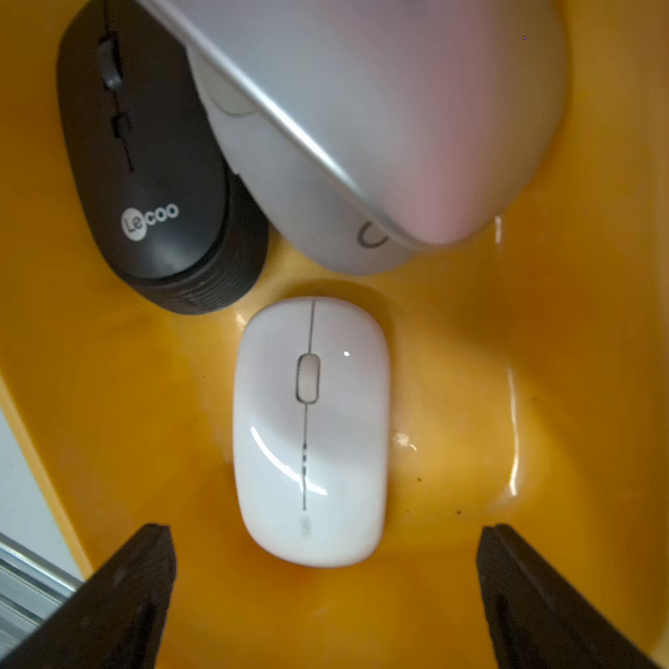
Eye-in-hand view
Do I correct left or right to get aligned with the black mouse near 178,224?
Left.
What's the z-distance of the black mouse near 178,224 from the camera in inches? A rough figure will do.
Roughly 5 inches from the viewpoint.
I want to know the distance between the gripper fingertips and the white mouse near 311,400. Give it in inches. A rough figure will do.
Estimated at 2 inches.
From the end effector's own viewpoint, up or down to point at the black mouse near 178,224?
In the picture, up.
